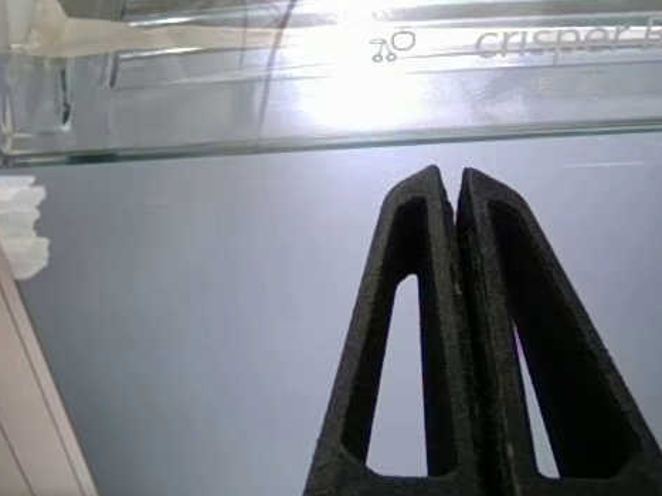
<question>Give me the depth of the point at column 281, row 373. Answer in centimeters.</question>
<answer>Estimated at 73.4 centimeters.</answer>
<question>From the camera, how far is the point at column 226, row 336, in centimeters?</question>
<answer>69.7 centimeters from the camera.</answer>
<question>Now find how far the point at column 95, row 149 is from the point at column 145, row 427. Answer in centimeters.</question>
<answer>Approximately 46.2 centimeters.</answer>
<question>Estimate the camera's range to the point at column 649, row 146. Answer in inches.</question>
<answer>About 23.1 inches from the camera.</answer>
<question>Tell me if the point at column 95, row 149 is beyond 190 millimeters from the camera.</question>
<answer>Yes</answer>
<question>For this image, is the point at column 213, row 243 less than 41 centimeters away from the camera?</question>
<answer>No</answer>
